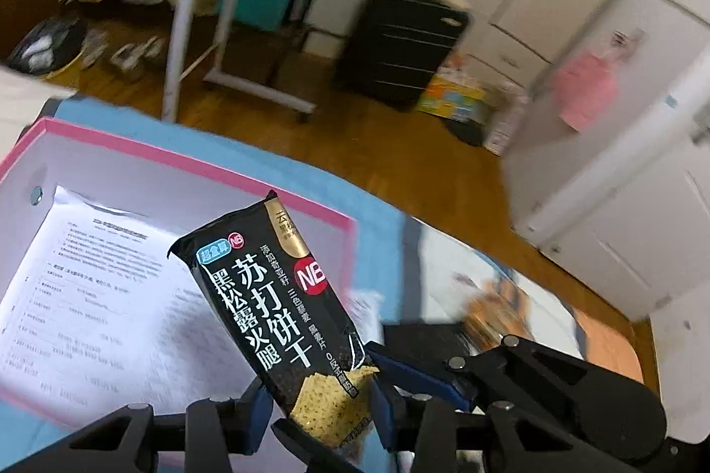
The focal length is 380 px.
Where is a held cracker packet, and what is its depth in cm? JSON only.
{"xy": [274, 311], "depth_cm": 15.4}
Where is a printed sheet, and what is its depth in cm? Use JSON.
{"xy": [78, 306], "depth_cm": 28.4}
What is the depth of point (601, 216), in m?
1.078
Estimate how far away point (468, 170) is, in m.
1.394
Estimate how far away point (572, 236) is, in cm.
121.2
